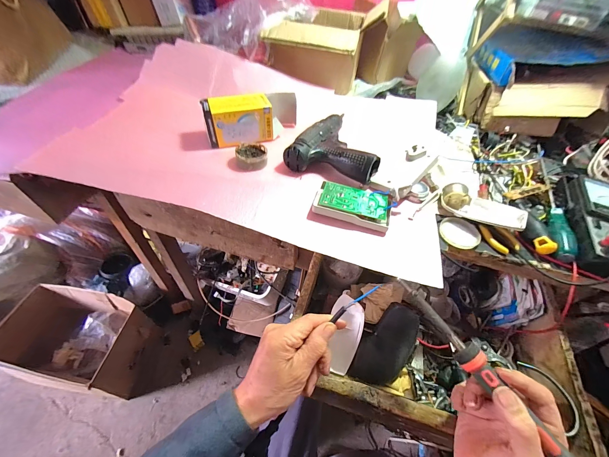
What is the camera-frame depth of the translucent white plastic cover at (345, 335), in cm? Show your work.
Edge pixels: (349, 295), (342, 376)
Real size across the view ≈ 12.8 cm
Apparent size = √((349 − 342)² + (376 − 295)²) = 81 px
Focal length ≈ 260 px
Distance from the camera = focal length × real size / apparent size = 260 × 12.8 / 81 = 41.1 cm
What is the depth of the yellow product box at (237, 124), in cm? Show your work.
Edge pixels: (204, 118), (273, 118)
Real size across the view ≈ 12.9 cm
Apparent size = 273 − 204 = 69 px
Distance from the camera = focal length × real size / apparent size = 260 × 12.9 / 69 = 48.6 cm
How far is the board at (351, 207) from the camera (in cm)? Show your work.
Edge pixels: (316, 193), (390, 215)
Real size across the view ≈ 11.7 cm
Apparent size = √((390 − 316)² + (215 − 193)²) = 77 px
Distance from the camera = focal length × real size / apparent size = 260 × 11.7 / 77 = 39.5 cm
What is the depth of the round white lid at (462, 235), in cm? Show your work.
Edge pixels: (439, 223), (479, 243)
Real size across the view ≈ 6.8 cm
Apparent size = √((479 − 439)² + (243 − 223)²) = 45 px
Distance from the camera = focal length × real size / apparent size = 260 × 6.8 / 45 = 39.3 cm
